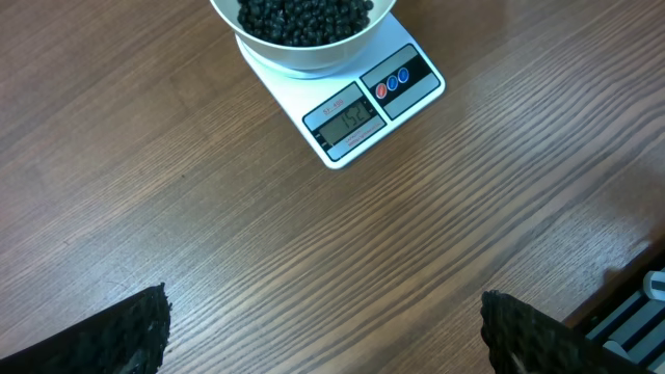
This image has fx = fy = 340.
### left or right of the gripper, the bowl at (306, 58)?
left

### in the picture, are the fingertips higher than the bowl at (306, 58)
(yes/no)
No.

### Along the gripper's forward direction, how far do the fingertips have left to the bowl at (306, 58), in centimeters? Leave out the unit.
22.0

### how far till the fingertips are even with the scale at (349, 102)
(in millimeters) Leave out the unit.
268

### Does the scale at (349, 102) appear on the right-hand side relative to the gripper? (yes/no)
Yes.

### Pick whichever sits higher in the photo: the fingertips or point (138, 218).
Point (138, 218).

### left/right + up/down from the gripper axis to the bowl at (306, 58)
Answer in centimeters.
left: 2.3, then up: 4.6

